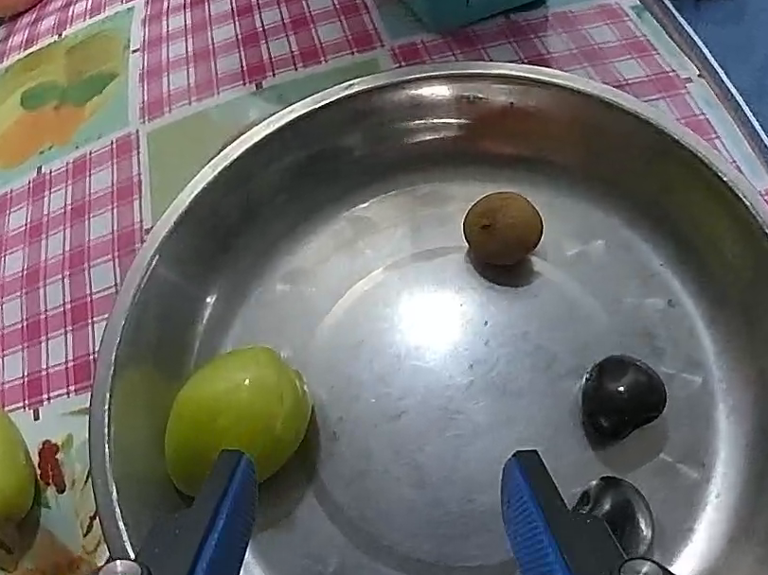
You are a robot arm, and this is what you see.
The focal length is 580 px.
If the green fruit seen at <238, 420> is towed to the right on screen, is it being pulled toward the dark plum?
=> Yes.
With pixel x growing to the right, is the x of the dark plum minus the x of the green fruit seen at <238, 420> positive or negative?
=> Positive.
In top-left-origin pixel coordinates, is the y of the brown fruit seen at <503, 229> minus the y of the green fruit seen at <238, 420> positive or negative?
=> Negative.
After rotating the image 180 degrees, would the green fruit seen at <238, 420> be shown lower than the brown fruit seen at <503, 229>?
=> No.
